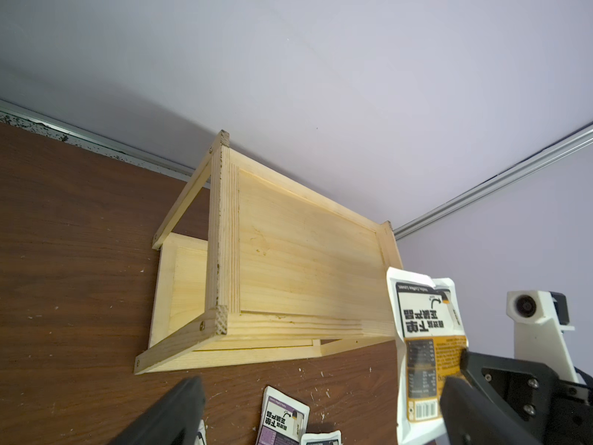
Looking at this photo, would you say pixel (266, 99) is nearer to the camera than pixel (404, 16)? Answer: no
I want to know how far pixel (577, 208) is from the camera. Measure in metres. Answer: Pixel (577, 208) sits about 0.537 m away.
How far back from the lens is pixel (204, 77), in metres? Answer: Somewhere near 0.370 m.
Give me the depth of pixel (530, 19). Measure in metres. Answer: I'd say 0.338 m.
